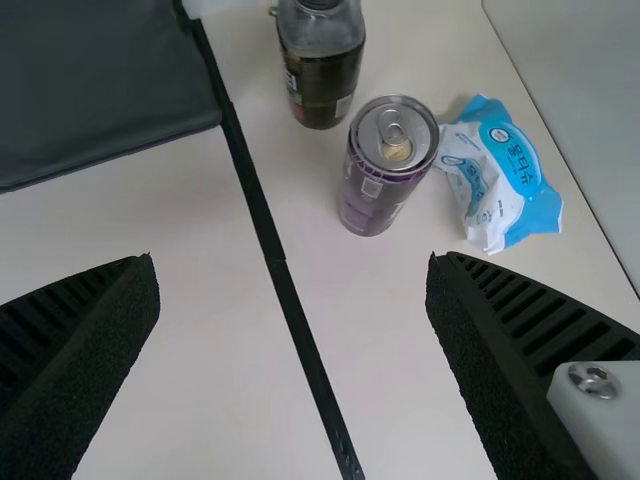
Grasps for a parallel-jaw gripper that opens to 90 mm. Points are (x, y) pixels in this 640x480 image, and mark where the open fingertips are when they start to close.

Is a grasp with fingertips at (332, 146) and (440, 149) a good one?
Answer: Yes

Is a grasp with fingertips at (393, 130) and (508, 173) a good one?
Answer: No

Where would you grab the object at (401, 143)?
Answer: [[332, 136], [441, 176]]

